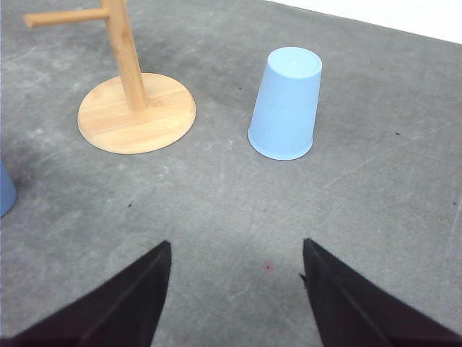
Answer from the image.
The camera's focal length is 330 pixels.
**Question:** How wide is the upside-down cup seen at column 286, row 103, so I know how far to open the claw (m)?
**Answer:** 0.068m

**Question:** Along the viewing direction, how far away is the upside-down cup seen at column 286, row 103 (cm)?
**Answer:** 34.4cm

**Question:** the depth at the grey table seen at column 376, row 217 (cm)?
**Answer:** 35.1cm

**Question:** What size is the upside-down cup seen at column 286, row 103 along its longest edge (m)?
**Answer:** 0.126m

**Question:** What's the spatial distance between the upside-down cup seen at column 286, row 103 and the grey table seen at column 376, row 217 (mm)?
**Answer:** 154mm

